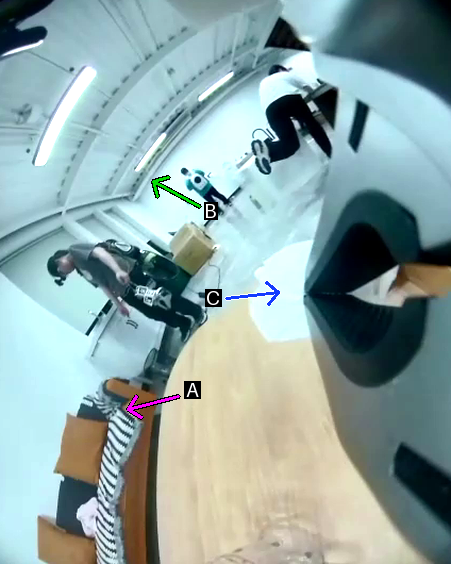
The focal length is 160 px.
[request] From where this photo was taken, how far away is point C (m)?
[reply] 0.12 metres.
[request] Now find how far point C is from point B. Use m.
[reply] 5.66 metres.
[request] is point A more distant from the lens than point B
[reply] No.
